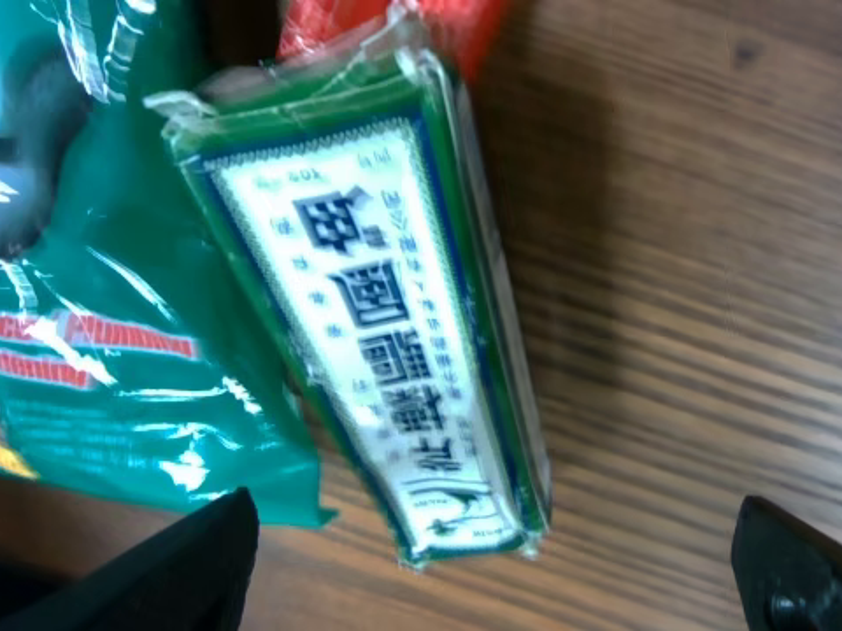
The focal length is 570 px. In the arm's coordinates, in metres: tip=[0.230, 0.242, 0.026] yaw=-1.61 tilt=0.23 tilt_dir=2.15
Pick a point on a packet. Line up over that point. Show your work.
Packet: at (330, 156)
Going straight down, the gripper lands at: (505, 472)
Error right in the picture ≈ -0.019 m
Error up in the picture ≈ 0.059 m
Picture right, in the arm's axes = (cos(yaw), sin(yaw)) = (cos(-1.61), sin(-1.61)) = (-0.039, -0.999)
Picture up, in the arm's axes = (-sin(yaw), cos(yaw)) = (0.999, -0.039)
Move = error right × picture right + error up × picture up = -0.019 × (-0.039, -0.999) + 0.059 × (0.999, -0.039) = (0.060, 0.017) m
New position = tip + move = (0.230, 0.242) + (0.060, 0.017) = (0.290, 0.259) m
Length of the move = √(0.060² + 0.017²) = 0.062 m
Lined up before moving (within 0.02 m)? 0.062 ≥ 0.02, so no
